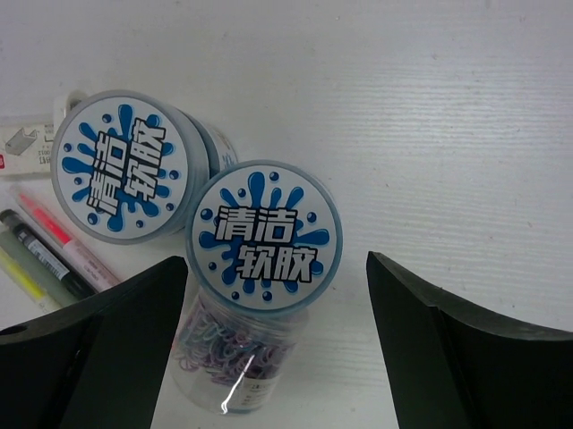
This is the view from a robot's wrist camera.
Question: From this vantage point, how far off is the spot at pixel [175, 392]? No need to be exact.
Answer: 23cm

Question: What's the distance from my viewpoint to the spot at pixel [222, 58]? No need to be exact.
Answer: 20cm

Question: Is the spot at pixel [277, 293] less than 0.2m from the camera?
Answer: yes

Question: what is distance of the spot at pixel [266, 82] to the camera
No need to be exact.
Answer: 20cm

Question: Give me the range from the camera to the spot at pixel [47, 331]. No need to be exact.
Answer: 7cm

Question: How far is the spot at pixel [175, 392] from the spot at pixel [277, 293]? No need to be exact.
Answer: 14cm

